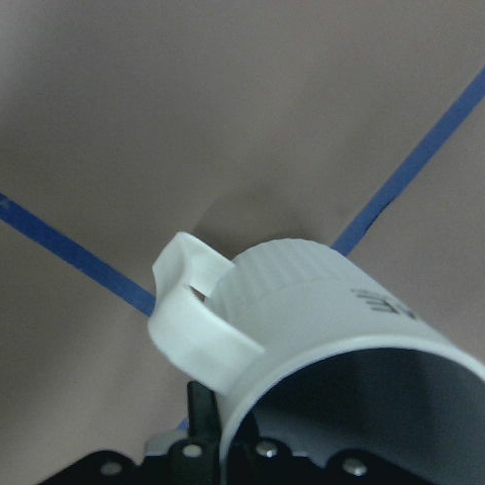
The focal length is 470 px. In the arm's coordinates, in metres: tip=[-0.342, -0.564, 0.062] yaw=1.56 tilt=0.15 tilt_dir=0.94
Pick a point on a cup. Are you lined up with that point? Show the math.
Cup: pixel (301, 344)
Going straight down, the gripper lands at: (186, 335)
Error right in the image ~ 0.018 m
Error up in the image ~ 0.036 m
Image right, in the arm's axes = (cos(yaw), sin(yaw)) = (cos(1.56), sin(1.56)) = (0.011, 1.000)
Image up, in the arm's axes = (-sin(yaw), cos(yaw)) = (-1.000, 0.011)
Move = error right * image right + error up * image up = 0.018 * (0.011, 1.000) + 0.036 * (-1.000, 0.011) = (-0.036, 0.018) m
Goal = tip + move = (-0.342, -0.564) + (-0.036, 0.018) = (-0.378, -0.546) m
Distance to move = sqrt((-0.036)**2 + 0.018**2) = 0.040 m
Lined up (within 0.02 m)? 0.040 >= 0.02, so no
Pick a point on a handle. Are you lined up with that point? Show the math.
Handle: pixel (205, 348)
Going straight down, the gripper lands at: (186, 335)
Error right in the image ~ -0.006 m, ignoring height (the point only appears right of the landing spot because of the viewpoint)
Error up in the image ~ 0.033 m, ignoring height (the point only appears below the landing spot because of the viewpoint)
Image right, in the arm's axes = (cos(yaw), sin(yaw)) = (cos(1.56), sin(1.56)) = (0.011, 1.000)
Image up, in the arm's axes = (-sin(yaw), cos(yaw)) = (-1.000, 0.011)
Move = error right * image right + error up * image up = -0.006 * (0.011, 1.000) + 0.033 * (-1.000, 0.011) = (-0.033, -0.006) m
Goal = tip + move = (-0.342, -0.564) + (-0.033, -0.006) = (-0.375, -0.570) m
Distance to move = sqrt((-0.033)**2 + (-0.006)**2) = 0.034 m
Lined up (within 0.02 m)? 0.034 >= 0.02, so no
